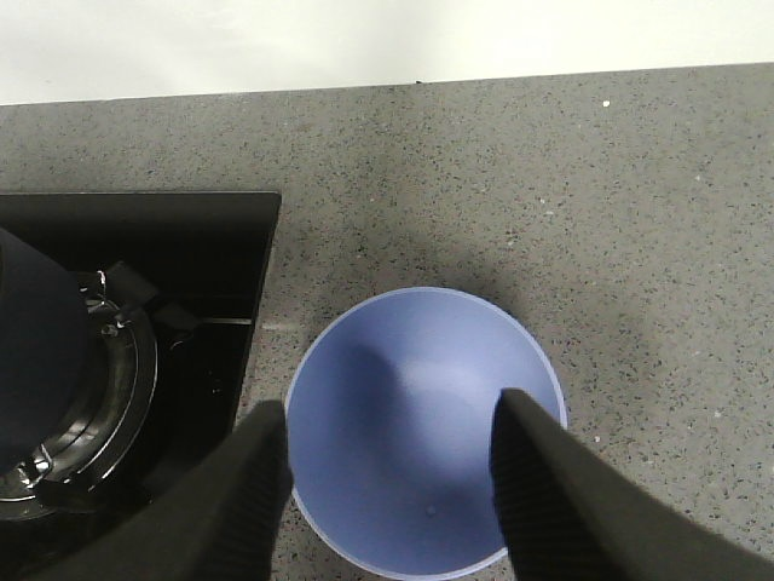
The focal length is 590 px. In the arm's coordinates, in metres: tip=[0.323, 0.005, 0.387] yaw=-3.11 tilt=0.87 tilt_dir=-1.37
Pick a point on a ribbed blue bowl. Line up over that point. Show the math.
Ribbed blue bowl: pixel (427, 430)
Going straight down, the gripper lands at: (481, 532)
Offset right in the picture: about -0.029 m
Offset up in the picture: about 0.062 m
Picture right, in the arm's axes = (cos(yaw), sin(yaw)) = (cos(-3.11), sin(-3.11)) = (-1.000, -0.032)
Picture up, in the arm's axes = (-sin(yaw), cos(yaw)) = (0.032, -1.000)
Move = offset right * picture right + offset up * picture up = -0.029 * (-1.000, -0.032) + 0.062 * (0.032, -1.000) = (0.031, -0.061) m
Target = tip + move = (0.323, 0.005) + (0.031, -0.061) = (0.354, -0.056) m
Length of the move = sqrt(0.031^2 + (-0.061)^2) = 0.068 m
Lined up already (within 0.02 m)? 0.068 >= 0.02, so no
